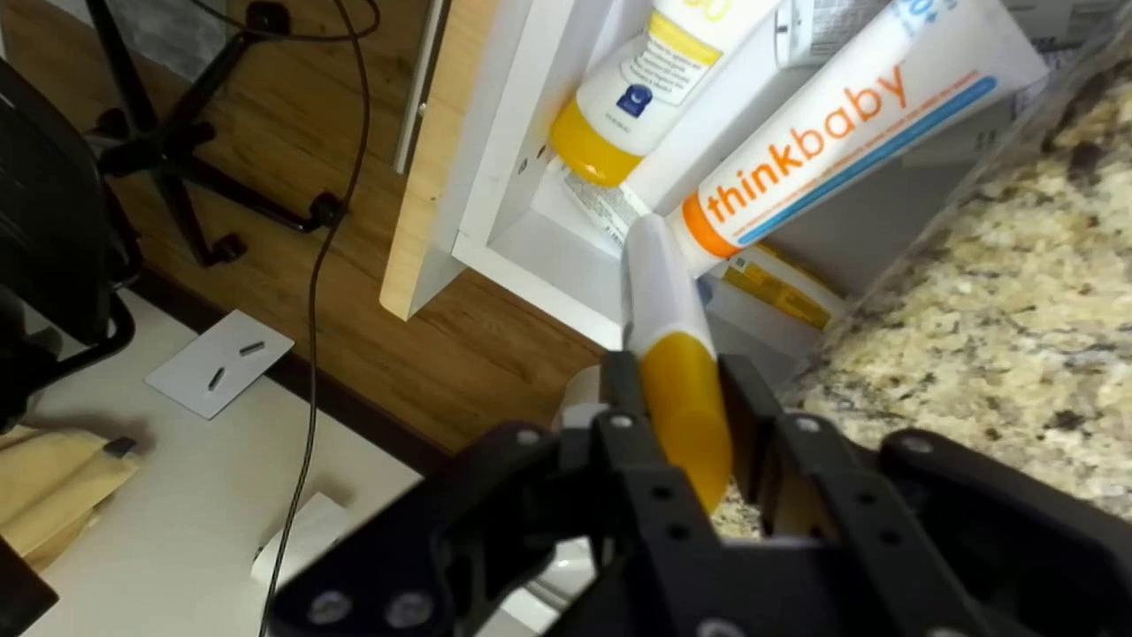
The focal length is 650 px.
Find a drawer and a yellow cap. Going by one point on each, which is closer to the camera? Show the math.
Drawer: pixel (508, 231), depth ≈ 34.9 cm
Yellow cap: pixel (591, 156), depth ≈ 30.5 cm
Comparison: 30.5 < 34.9
Closer to the camera: yellow cap
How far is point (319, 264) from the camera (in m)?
1.52
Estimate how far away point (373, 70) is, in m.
1.23
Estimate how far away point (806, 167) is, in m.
0.26
